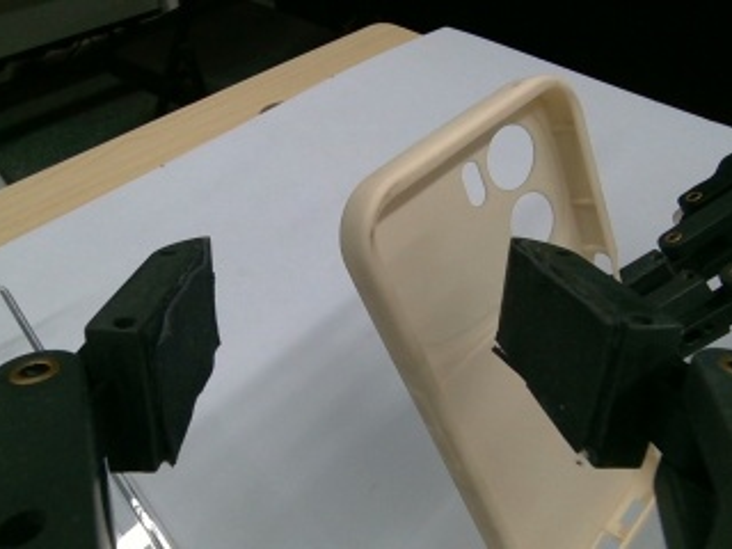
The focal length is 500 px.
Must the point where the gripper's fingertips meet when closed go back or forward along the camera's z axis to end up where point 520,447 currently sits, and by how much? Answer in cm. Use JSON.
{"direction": "forward", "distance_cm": 4.8}

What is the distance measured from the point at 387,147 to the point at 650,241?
0.21 m

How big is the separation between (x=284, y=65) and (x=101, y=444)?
0.57 m

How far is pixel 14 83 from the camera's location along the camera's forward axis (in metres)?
1.65

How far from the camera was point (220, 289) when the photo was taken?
32.1 centimetres

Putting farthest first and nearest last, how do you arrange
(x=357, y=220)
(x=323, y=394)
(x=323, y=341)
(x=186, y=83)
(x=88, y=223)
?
(x=186, y=83)
(x=88, y=223)
(x=323, y=341)
(x=323, y=394)
(x=357, y=220)

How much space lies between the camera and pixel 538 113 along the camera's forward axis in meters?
0.14

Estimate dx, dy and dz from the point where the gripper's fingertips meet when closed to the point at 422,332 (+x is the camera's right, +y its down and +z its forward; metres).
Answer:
(0.013, 0.013, 0.017)

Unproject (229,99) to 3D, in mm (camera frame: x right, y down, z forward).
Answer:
(-144, -185, 514)

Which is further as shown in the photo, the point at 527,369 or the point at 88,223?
the point at 88,223

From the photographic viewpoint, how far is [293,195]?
1.267ft

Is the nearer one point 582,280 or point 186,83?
point 582,280

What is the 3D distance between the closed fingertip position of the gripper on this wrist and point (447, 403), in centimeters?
4.0

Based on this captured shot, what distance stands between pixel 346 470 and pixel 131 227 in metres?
0.24

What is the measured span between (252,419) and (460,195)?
0.18 meters

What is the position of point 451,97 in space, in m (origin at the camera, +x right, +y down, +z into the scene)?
(0.083, -0.174, 0.493)

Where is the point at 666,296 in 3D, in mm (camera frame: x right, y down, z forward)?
(93, 7, 160)

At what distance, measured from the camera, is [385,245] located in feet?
0.39

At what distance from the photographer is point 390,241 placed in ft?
0.40

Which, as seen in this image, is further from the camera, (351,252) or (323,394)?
(323,394)

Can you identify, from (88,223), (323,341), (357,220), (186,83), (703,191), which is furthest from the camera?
(186,83)

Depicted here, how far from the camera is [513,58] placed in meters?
0.55

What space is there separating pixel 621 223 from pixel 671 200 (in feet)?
0.18

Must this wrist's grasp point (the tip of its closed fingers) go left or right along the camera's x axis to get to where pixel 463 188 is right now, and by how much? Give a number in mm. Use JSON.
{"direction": "right", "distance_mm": 24}

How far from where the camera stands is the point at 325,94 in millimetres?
486

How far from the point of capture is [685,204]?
0.19 m

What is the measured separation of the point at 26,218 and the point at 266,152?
203 mm
